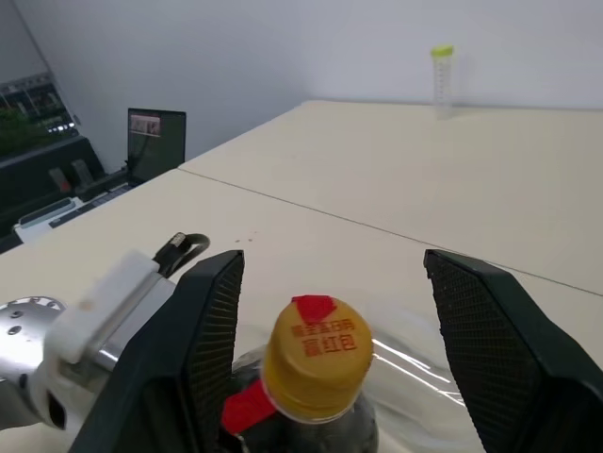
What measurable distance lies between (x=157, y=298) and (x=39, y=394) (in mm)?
89

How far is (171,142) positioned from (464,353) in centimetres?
89.5

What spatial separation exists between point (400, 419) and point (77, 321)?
195 millimetres

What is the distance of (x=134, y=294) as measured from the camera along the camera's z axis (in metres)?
0.14

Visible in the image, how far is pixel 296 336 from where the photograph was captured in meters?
0.11

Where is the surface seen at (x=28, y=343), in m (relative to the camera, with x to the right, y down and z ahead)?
(-0.136, 0.057, 0.185)

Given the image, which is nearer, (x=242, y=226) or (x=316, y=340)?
(x=316, y=340)

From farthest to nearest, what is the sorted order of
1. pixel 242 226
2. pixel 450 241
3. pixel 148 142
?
1. pixel 148 142
2. pixel 242 226
3. pixel 450 241

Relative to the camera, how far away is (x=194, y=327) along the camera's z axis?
0.07 metres

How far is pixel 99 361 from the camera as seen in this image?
0.423ft

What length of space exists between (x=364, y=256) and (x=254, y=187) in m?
0.23

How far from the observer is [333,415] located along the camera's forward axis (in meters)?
0.11

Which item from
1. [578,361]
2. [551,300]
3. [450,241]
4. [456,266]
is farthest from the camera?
[450,241]

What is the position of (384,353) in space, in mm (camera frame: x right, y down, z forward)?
(65, 91, 270)

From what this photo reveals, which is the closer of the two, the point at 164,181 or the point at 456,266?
the point at 456,266

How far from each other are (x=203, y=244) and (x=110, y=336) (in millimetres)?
85

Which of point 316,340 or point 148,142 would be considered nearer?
point 316,340

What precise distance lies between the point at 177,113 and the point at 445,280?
868mm

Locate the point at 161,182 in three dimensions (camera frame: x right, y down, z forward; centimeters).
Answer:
(-23.9, -8.2, 64.9)

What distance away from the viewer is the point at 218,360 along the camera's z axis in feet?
0.25

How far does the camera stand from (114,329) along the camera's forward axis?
0.441 feet

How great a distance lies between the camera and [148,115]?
0.92 meters

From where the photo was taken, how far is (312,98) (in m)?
0.83
